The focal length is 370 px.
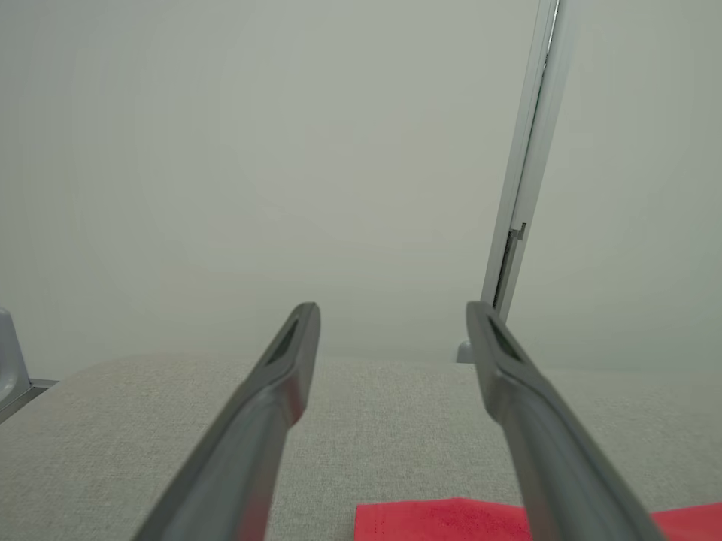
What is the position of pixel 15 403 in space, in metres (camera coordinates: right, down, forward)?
(-0.728, 0.280, 0.809)

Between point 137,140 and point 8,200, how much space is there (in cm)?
27.2

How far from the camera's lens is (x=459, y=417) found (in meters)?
0.34

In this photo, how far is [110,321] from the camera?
0.78 m

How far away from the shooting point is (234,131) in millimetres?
663

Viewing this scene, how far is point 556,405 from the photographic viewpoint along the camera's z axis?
0.218 ft

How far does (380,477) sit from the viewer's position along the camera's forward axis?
10.51 inches

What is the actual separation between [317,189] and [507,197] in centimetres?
35.4

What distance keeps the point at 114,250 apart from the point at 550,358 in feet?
2.99

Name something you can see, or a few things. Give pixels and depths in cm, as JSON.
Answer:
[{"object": "garment", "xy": [447, 521], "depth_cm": 21.8}]

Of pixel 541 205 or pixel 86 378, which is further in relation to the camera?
pixel 541 205

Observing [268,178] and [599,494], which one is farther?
[268,178]

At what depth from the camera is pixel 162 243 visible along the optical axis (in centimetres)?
72.7

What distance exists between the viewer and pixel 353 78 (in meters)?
0.63

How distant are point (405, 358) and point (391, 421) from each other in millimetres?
469

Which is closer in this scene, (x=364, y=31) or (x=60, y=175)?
(x=364, y=31)

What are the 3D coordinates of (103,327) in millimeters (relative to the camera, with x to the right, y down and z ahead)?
(-517, 116, 783)

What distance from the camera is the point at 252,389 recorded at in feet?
0.25
